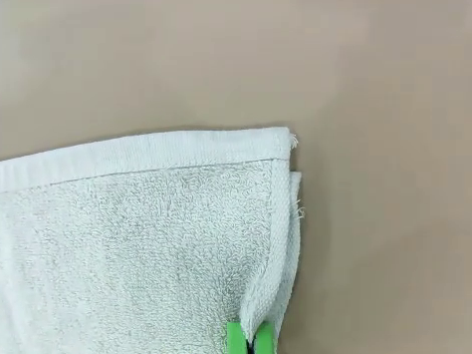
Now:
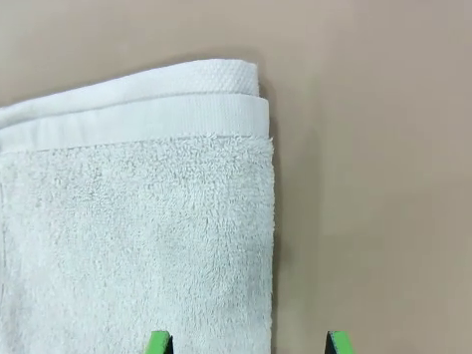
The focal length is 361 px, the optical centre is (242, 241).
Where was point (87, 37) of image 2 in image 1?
out of view
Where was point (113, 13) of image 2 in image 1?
out of view
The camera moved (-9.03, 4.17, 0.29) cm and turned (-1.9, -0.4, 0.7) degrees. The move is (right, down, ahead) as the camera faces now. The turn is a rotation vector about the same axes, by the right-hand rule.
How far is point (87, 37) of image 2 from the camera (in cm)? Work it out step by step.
Same point in image 1: out of view, so can't triangulate
Estimated depth ~ 17.3 cm
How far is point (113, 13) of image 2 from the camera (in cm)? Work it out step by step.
Same point in image 1: out of view, so can't triangulate
Estimated depth ~ 16.7 cm
